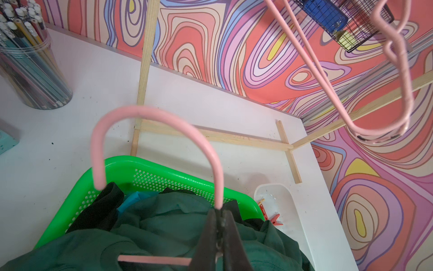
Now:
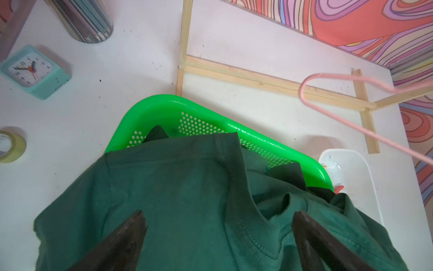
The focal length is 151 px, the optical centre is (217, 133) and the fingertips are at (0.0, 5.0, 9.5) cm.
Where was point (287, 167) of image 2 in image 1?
[227, 204]
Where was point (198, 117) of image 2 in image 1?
[150, 172]
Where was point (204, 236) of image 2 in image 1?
out of view
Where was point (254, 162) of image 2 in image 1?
[199, 205]
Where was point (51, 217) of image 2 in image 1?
out of view
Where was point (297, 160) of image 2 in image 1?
[235, 198]
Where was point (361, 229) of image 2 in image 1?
[275, 252]
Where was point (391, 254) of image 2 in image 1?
[301, 268]
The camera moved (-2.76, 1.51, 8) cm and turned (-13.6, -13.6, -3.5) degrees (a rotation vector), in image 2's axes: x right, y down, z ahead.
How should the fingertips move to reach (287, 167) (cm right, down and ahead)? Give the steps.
In image 1: (227, 204)
Lens distortion: small
Without the rotation = (227, 204) rotated by (13.6, 13.6, 3.5) degrees = (259, 167)
Parallax in x = 259 - 287 = -28 px
Pixels from centre = 259 - 217 = 42 px
Depth = (focal length * move right - pixels from centre * move ahead) / parallax = (151 * (-2.76) - 42 * 8) / (-28) = (-416.76 - 336) / (-28) = -752.76 / (-28) = 26.9 cm
Right of the camera: about 12.5 cm
Down from the camera: about 5.6 cm
From the fingertips = (right, down, depth) - fingertips = (12.5, 5.6, 26.9) - (0.0, 5.0, 9.5) = (12.5, 0.6, 17.4) cm
If I closed now, would that point be between the fingertips? no
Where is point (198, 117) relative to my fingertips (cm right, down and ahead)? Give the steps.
In image 1: (150, 172)
Lens distortion: small, but non-square pixels can throw off triangulation
Estimated depth: about 24.7 cm
Right of the camera: about -3.1 cm
Down from the camera: about -2.4 cm
From the fingertips = (right, down, depth) - fingertips = (-3.1, -2.4, 24.7) - (0.0, 5.0, 9.5) = (-3.1, -7.4, 15.2) cm
If I closed now, would that point be between the fingertips? no
